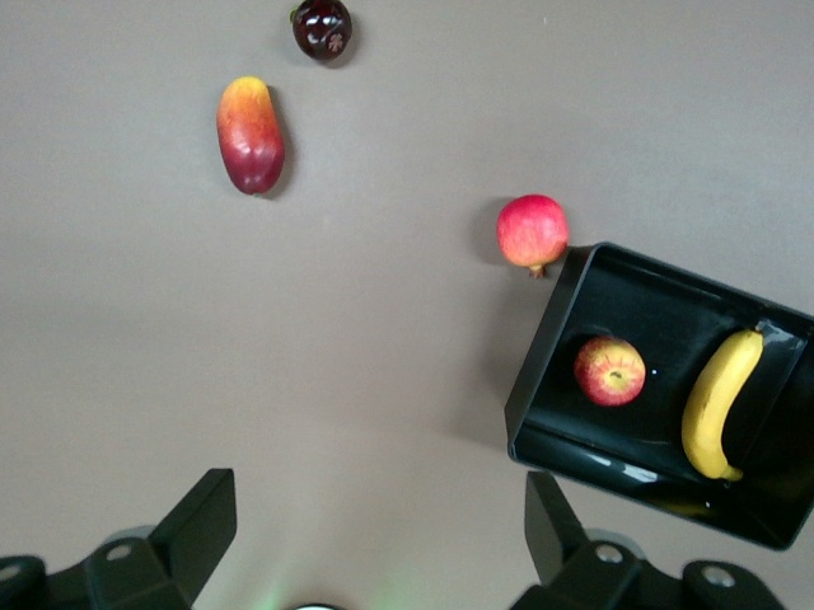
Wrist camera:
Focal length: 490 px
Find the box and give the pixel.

<542, 369>

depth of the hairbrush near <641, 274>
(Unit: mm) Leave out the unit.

not visible

